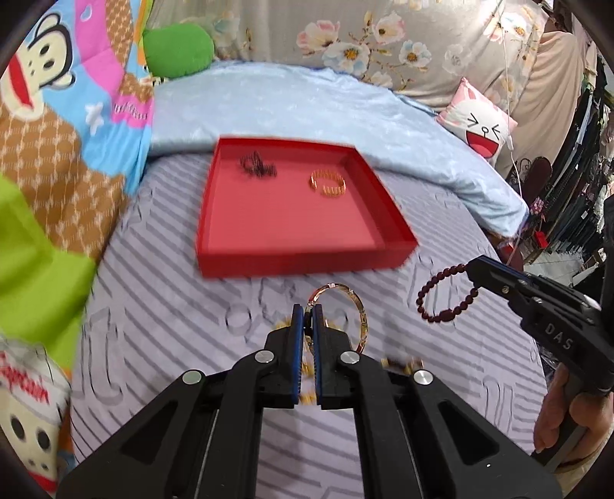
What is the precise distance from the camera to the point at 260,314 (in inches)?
8.71

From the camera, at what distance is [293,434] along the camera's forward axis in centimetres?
15.5

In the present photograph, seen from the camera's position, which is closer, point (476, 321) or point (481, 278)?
point (481, 278)

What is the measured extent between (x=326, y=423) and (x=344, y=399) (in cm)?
15.2

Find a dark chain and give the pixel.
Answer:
(255, 165)

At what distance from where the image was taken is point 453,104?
850mm

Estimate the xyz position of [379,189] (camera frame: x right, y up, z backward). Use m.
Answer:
(0.107, 0.089, -0.331)

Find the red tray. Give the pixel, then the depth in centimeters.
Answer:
(304, 261), 23.2 centimeters

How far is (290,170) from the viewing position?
0.38m

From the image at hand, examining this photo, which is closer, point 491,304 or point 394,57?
point 491,304

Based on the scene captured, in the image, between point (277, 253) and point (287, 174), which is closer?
point (277, 253)

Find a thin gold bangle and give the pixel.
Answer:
(352,307)

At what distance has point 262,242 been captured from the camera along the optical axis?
0.28m

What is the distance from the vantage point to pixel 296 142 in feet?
1.22

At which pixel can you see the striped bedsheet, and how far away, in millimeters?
[173, 307], 202 millimeters

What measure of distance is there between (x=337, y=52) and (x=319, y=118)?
0.70 metres

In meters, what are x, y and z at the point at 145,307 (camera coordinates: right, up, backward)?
(-0.163, -0.059, -0.193)

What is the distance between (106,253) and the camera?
8.38 inches

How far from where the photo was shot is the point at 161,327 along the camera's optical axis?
18.6cm

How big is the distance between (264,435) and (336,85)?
1083 mm

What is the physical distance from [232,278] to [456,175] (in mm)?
566

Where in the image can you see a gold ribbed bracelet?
[327, 183]
